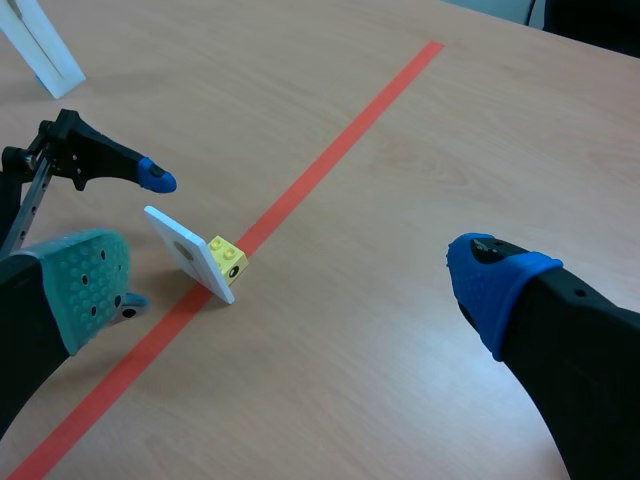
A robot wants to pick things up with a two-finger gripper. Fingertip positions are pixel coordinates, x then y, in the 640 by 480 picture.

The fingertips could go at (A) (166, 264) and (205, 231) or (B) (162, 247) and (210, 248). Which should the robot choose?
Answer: A

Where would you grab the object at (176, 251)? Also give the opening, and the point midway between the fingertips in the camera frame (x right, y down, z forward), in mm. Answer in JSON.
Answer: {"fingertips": [[173, 264], [203, 234]], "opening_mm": 31, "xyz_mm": [-103, 8, 292]}

